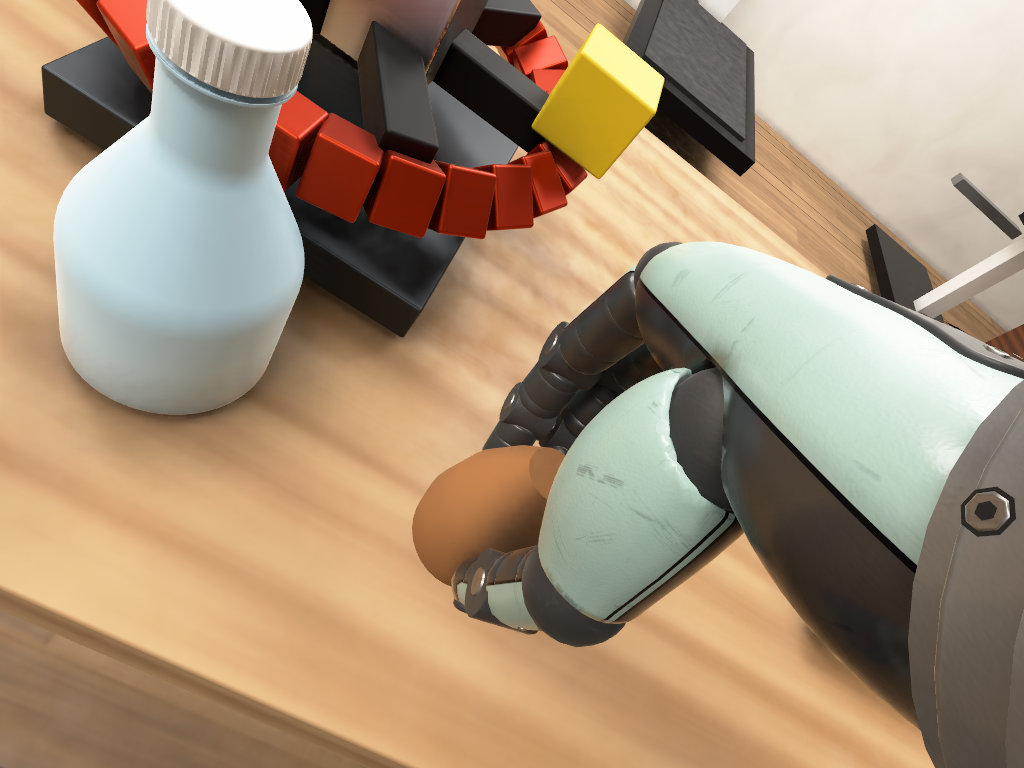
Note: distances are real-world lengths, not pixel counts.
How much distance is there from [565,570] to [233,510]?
8.56 inches

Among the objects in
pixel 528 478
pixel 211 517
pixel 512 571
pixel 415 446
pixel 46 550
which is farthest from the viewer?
pixel 415 446

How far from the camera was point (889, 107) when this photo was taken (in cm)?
345.6

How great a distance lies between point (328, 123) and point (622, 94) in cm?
15.2

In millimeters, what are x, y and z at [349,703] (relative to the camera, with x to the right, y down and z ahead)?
(-70, 138, 258)

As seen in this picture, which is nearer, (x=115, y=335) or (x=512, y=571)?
(x=512, y=571)

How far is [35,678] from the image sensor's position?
30.89 inches

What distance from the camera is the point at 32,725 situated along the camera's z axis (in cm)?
76.2

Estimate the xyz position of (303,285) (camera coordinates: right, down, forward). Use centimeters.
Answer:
(-12.3, -5.8, 35.2)

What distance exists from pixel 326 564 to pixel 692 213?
1.851 feet

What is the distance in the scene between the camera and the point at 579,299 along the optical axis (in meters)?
0.49

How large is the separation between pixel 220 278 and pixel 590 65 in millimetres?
211

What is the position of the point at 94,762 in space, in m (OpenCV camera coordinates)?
(-0.543, 0.493, 0.775)

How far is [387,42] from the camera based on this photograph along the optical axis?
29.4cm

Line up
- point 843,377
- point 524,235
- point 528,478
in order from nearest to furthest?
1. point 843,377
2. point 528,478
3. point 524,235

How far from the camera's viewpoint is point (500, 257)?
460mm

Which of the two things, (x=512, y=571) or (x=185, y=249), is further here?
(x=185, y=249)

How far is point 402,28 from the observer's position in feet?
0.97

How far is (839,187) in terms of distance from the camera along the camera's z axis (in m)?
3.83

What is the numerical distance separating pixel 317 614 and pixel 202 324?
13.7 cm

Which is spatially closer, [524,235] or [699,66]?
[524,235]

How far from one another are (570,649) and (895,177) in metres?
4.37

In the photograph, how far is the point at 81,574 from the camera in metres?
0.23
